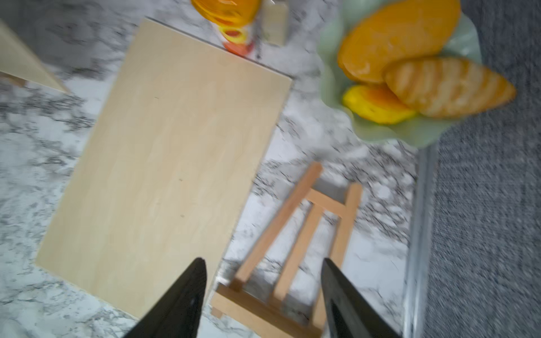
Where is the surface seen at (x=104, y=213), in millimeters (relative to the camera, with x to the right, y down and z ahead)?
(-272, 80, 325)

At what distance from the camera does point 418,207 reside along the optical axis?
1.039ft

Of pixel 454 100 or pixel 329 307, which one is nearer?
pixel 329 307

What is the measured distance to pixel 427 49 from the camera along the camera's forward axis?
24.2 centimetres

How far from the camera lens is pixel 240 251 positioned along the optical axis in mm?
317

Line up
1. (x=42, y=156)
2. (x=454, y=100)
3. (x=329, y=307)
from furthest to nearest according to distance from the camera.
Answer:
(x=42, y=156), (x=454, y=100), (x=329, y=307)

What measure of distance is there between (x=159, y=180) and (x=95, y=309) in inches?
8.83

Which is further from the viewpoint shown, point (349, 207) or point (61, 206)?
point (61, 206)

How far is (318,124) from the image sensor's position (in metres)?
0.327

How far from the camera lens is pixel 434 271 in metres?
0.327

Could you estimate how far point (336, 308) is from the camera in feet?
0.264

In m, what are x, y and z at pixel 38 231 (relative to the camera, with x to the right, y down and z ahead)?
(-0.391, 0.111, 0.329)

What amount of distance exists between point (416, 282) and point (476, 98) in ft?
0.879

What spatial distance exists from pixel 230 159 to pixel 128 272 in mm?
245

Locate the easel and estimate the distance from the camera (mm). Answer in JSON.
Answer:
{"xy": [300, 243], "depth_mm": 305}

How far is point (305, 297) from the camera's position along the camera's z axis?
31.1 centimetres

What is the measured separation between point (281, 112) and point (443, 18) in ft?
0.750

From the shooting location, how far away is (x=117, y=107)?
33.8cm
